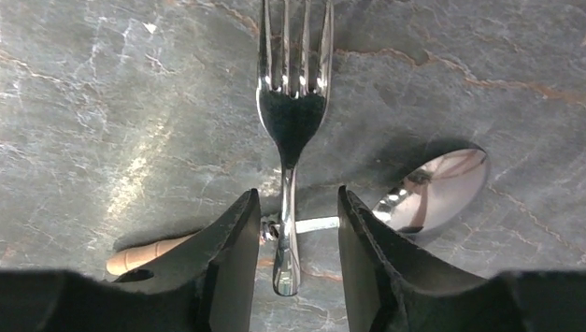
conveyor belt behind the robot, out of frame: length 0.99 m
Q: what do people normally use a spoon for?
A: scooping, stirring or eating food
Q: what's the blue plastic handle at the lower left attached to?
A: it's not blue plastic, it looks like light wood
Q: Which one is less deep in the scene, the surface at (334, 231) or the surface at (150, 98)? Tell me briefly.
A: The surface at (150, 98) is the nearer one.
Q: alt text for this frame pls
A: Black gripper fingers over a fork, a spoon and a wooden handle on a grey stone-look surface.
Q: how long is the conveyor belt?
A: The conveyor belt is 0.99 m long.
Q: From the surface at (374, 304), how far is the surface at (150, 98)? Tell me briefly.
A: Estimated: 0.095 metres.
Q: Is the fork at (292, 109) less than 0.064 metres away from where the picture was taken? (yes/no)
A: no
